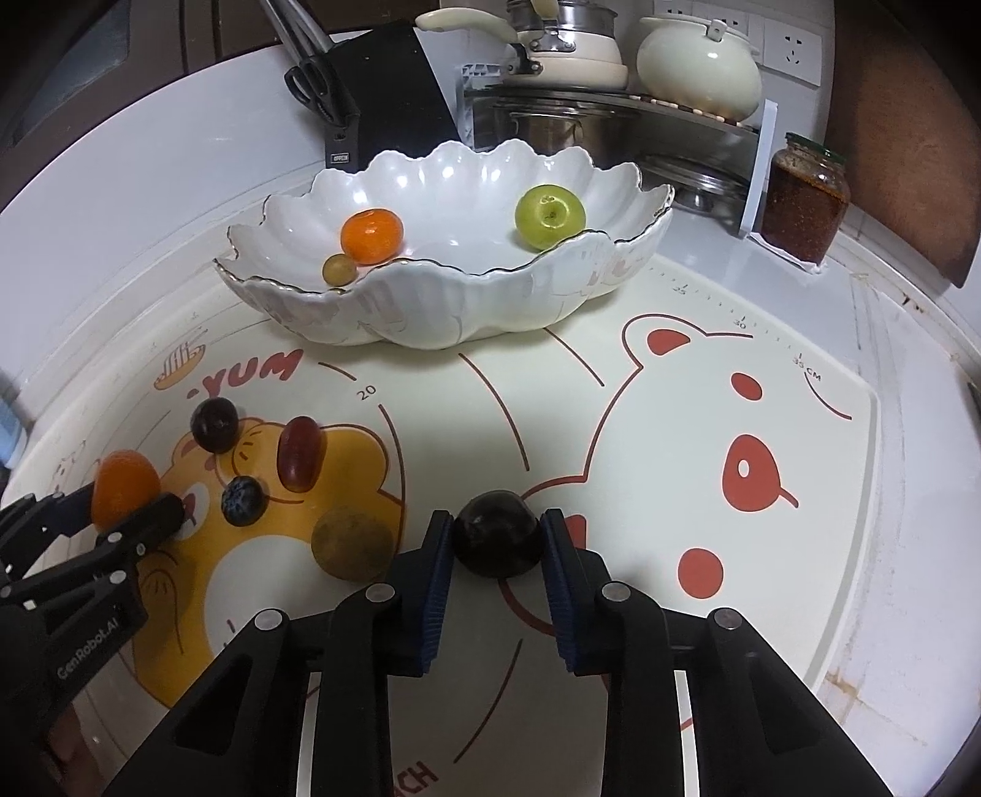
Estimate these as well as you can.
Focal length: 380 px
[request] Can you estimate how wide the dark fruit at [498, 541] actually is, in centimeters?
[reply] It's about 2.7cm across.
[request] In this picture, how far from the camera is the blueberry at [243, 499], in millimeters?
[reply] Roughly 125mm from the viewpoint.
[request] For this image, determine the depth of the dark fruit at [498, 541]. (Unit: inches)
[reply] Maybe 4.2in.
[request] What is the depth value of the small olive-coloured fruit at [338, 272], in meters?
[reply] Looks like 0.219m.
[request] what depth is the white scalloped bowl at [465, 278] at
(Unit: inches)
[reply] Approximately 4.6in.
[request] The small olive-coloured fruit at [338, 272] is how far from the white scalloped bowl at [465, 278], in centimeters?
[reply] I'd say 14.6cm.
